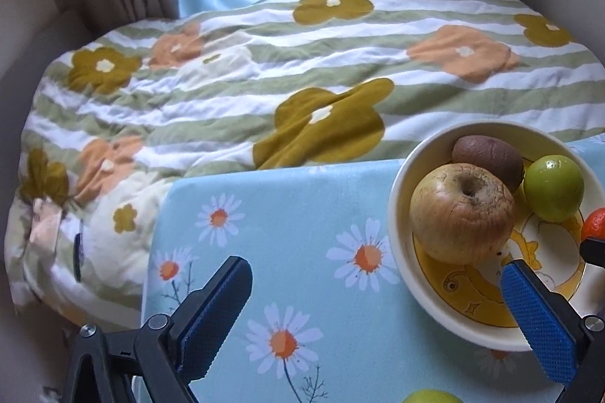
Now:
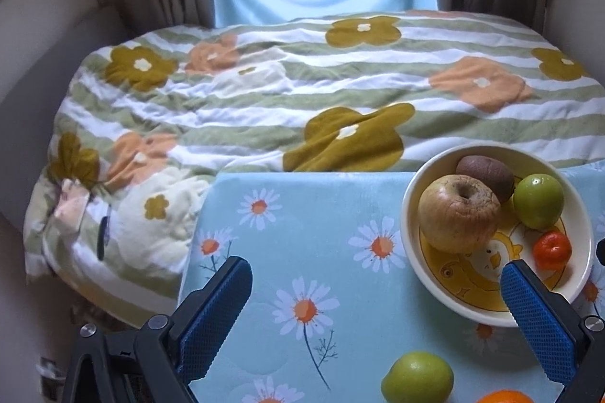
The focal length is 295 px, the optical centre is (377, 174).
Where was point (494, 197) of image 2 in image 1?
[506, 191]
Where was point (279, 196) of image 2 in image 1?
[240, 203]
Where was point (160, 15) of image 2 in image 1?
[122, 12]
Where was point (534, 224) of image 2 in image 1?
[551, 216]
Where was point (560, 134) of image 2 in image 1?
[553, 103]
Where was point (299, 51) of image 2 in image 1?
[266, 32]
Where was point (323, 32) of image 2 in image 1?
[290, 11]
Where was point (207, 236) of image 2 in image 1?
[165, 258]
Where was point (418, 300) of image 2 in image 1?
[417, 323]
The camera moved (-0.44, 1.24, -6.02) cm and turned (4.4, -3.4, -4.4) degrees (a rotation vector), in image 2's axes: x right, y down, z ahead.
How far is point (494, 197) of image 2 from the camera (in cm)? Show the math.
Same point in image 1: (506, 191)
Lens distortion: too large to triangulate
Estimated depth ~ 23.9 cm
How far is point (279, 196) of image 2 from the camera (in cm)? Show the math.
Same point in image 1: (240, 203)
Lens distortion: too large to triangulate
Estimated depth ~ 32.0 cm
